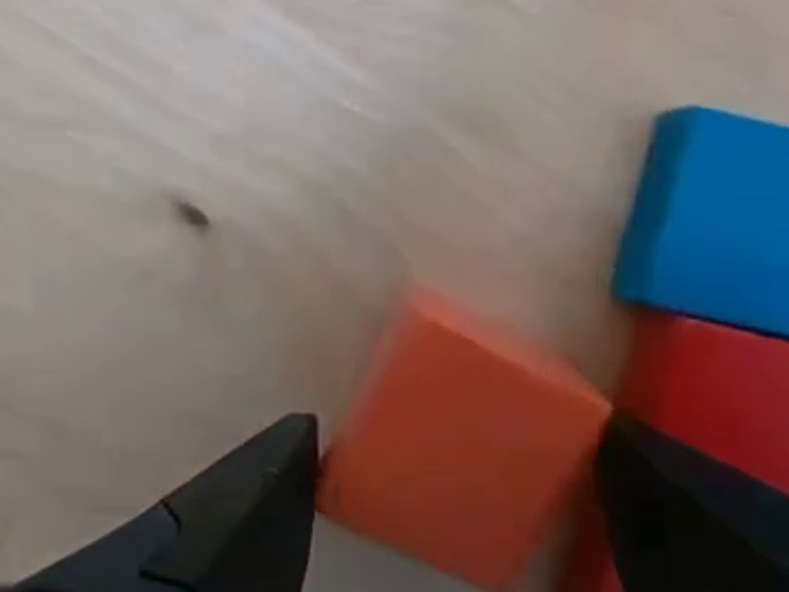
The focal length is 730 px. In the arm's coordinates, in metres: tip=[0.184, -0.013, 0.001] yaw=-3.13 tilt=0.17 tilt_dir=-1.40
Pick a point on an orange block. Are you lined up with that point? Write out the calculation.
Orange block: at (457, 464)
Where the gripper would land: (458, 438)
Offset right in the image: about -0.001 m
Offset up in the image: about 0.002 m
Image right, in the arm's axes = (cos(yaw), sin(yaw)) = (cos(-3.13), sin(-3.13)) = (-1.000, -0.012)
Image up, in the arm's axes = (-sin(yaw), cos(yaw)) = (0.012, -1.000)
Move = offset right * image right + offset up * image up = -0.001 * (-1.000, -0.012) + 0.002 * (0.012, -1.000) = (0.001, -0.002) m
Goal = tip + move = (0.184, -0.013) + (0.001, -0.002) = (0.185, -0.015) m
Length of the move = sqrt(0.001^2 + (-0.002)^2) = 0.002 m
Lined up (within 0.02 m)? 0.002 < 0.02, so yes
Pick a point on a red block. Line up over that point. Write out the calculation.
Red block: at (747, 393)
Where the gripper would land: (458, 438)
Offset right in the image: about 0.043 m
Offset up in the image: about 0.008 m
Image right, in the arm's axes = (cos(yaw), sin(yaw)) = (cos(-3.13), sin(-3.13)) = (-1.000, -0.012)
Image up, in the arm's axes = (-sin(yaw), cos(yaw)) = (0.012, -1.000)
Move = offset right * image right + offset up * image up = 0.043 * (-1.000, -0.012) + 0.008 * (0.012, -1.000) = (-0.043, -0.009) m
Goal = tip + move = (0.184, -0.013) + (-0.043, -0.009) = (0.141, -0.022) m
Length of the move = sqrt((-0.043)^2 + (-0.009)^2) = 0.044 m
Lined up before the move (within 0.02 m)? 0.044 >= 0.02, so no
